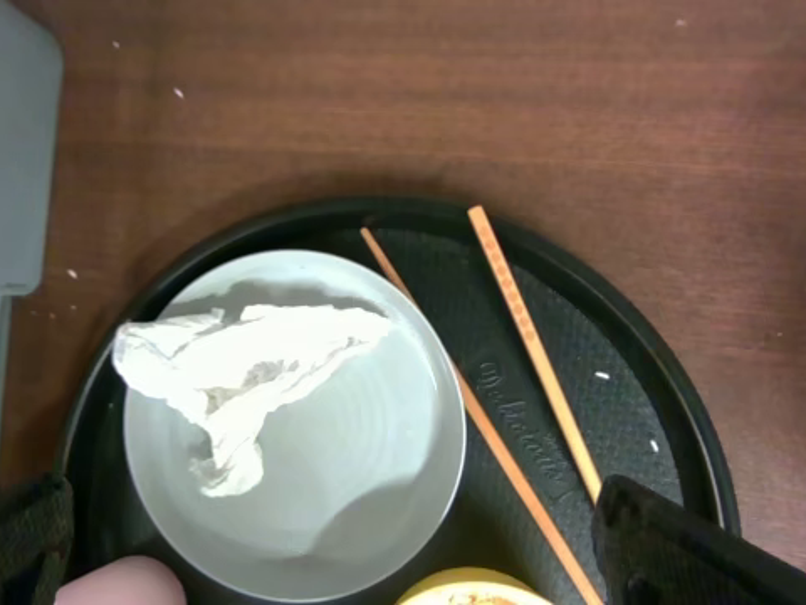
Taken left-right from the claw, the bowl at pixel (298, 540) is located 1.8 centimeters left.
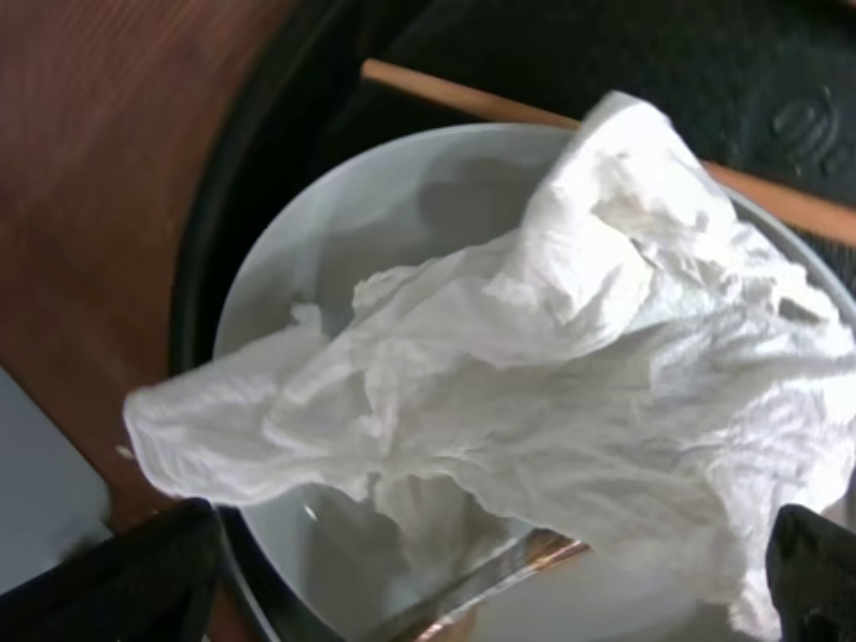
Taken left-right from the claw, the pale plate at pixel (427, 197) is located 1.6 centimeters left.
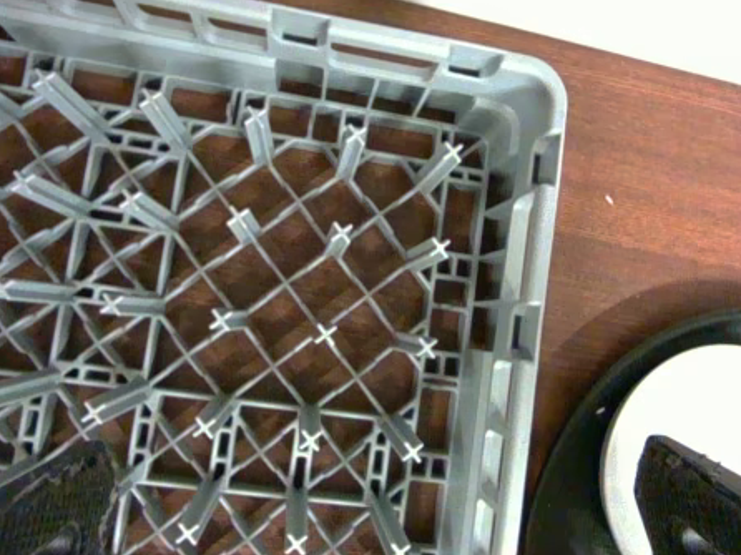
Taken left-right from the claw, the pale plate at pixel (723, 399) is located 25.2 centimeters right.
